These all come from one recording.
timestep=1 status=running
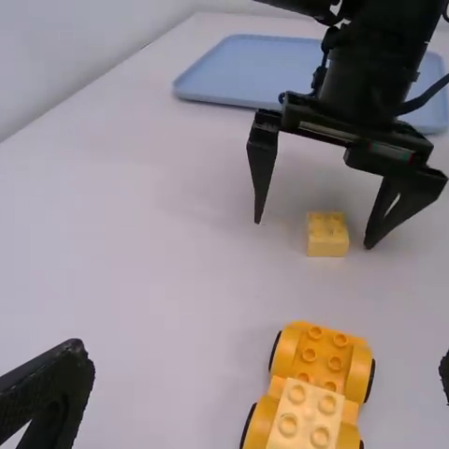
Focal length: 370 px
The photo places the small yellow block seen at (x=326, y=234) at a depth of 299 mm.
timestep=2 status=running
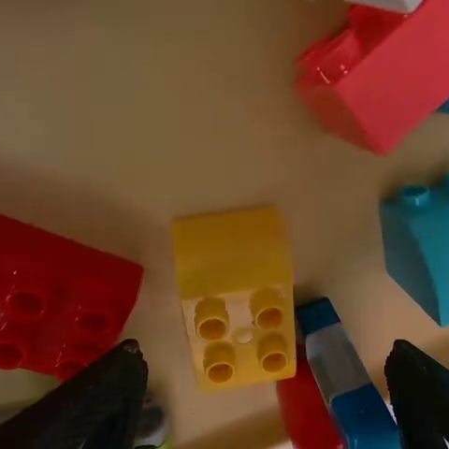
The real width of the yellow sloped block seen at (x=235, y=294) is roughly 31 mm.
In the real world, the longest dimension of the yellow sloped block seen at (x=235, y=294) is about 53 mm.
